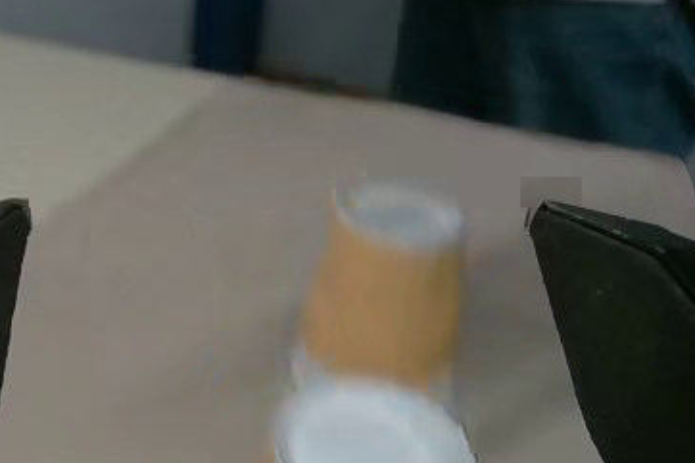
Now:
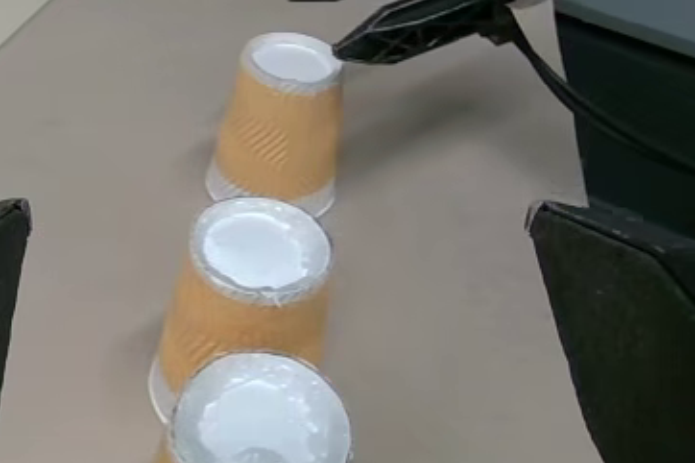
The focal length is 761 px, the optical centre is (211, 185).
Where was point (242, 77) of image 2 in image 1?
[337, 230]
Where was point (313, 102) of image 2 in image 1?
[426, 262]
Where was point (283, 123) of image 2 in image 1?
[388, 290]
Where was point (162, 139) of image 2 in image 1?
[238, 312]
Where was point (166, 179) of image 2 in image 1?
[241, 360]
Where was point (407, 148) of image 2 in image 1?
[542, 334]
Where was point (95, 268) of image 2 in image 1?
out of view
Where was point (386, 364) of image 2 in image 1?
out of view
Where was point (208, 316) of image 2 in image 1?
out of view
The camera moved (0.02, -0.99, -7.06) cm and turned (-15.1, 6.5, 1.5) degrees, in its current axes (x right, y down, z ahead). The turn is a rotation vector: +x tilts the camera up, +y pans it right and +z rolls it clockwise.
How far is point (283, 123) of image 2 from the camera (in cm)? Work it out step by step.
Same point in image 1: (388, 290)
Lens distortion: small
Without the rotation = (388, 290) rotated by (15.1, -6.5, -1.5) degrees = (298, 85)
Shift in y = 85 - 123 = -38 px
Pixels from centre = 85 - 185 = -100 px
Depth = (focal length * move down - pixels from centre * move ahead) / shift = (761 * (-0.99) - (-100) * (-7.06)) / (-38) = (-753.39 - 706) / (-38) = -1459.39 / (-38) = 38.4 cm
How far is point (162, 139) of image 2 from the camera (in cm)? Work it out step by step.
Same point in image 1: (238, 312)
Lens distortion: small
Without the rotation = (238, 312) rotated by (15.1, -6.5, -1.5) degrees = (152, 110)
Shift in y = 110 - 139 = -29 px
Pixels from centre = 110 - 185 = -75 px
Depth = (focal length * move down - pixels from centre * move ahead) / shift = (761 * (-0.99) - (-75) * (-7.06)) / (-29) = (-753.39 - 529.5) / (-29) = -1282.89 / (-29) = 44.2 cm
